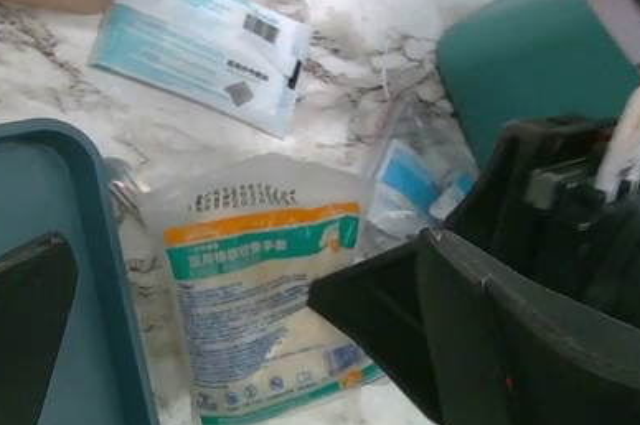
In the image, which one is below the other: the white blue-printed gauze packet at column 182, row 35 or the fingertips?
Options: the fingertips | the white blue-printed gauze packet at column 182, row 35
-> the fingertips
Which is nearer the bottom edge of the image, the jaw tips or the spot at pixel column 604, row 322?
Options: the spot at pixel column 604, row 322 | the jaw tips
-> the spot at pixel column 604, row 322
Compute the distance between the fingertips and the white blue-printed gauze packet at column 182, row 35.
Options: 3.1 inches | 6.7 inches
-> 6.7 inches
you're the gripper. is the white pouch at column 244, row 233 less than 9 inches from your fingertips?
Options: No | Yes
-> Yes
